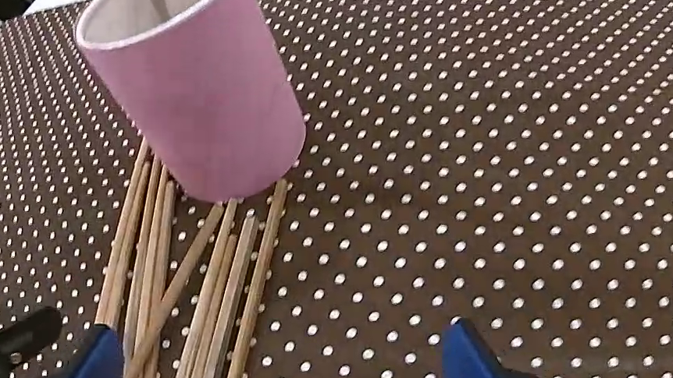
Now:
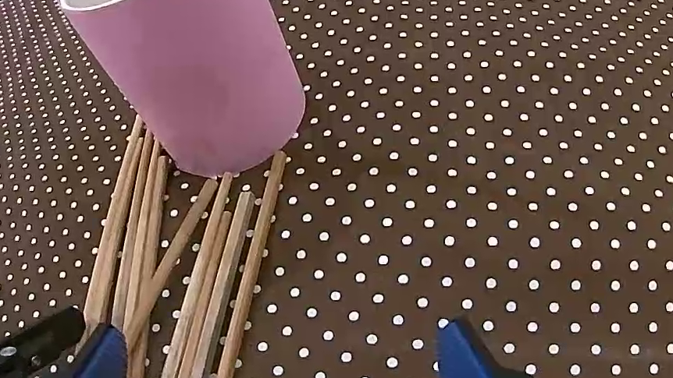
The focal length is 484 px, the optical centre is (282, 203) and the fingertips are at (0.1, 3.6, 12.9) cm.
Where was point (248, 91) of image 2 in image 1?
[252, 122]
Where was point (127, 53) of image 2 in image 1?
[140, 88]
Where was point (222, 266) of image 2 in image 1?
[229, 286]
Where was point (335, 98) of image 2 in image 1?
[334, 127]
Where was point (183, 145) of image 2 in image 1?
[189, 171]
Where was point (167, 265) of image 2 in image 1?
[176, 285]
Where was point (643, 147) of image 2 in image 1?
[624, 173]
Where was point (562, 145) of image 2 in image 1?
[547, 172]
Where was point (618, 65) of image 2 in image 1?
[603, 93]
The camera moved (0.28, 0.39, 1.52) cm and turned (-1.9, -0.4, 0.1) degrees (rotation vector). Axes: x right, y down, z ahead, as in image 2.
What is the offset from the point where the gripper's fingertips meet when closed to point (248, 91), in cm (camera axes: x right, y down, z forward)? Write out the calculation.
Same point in image 1: (252, 122)
Lens distortion: too large to triangulate
Depth by eye ≈ 20.4 cm
Right of the camera = (x - centre x) · depth / focal length = (248 - 282) · 20.4 / 484 = -1.4 cm
Down from the camera = (y - centre y) · depth / focal length = (91 - 203) · 20.4 / 484 = -4.7 cm
Offset = (right, down, depth) - fingertips = (-1.4, -4.7, 20.4) - (0.1, 3.6, 12.9) = (-1.5, -8.3, 7.5) cm
Between the fingers? no
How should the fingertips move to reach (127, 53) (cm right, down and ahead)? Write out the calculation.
Same point in image 1: (140, 88)
Lens distortion: too large to triangulate
Depth by eye ≈ 17.6 cm
Right of the camera ≈ -6.1 cm
Down from the camera ≈ -5.9 cm
Offset = (right, down, depth) - fingertips = (-6.1, -5.9, 17.6) - (0.1, 3.6, 12.9) = (-6.2, -9.5, 4.7) cm
Between the fingers? no
